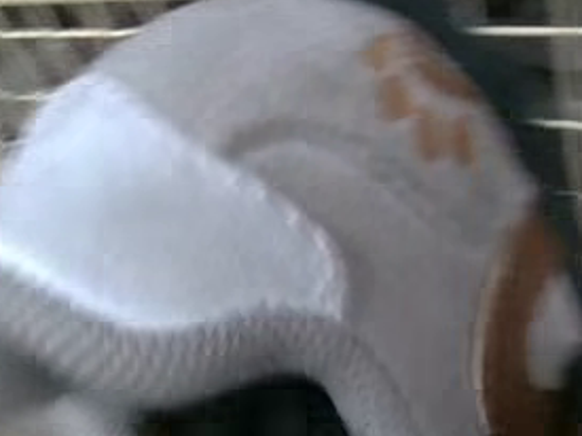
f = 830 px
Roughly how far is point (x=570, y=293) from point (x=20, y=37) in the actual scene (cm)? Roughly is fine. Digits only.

10

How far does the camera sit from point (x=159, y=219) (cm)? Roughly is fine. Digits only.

7

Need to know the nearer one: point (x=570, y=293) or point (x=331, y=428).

point (x=331, y=428)

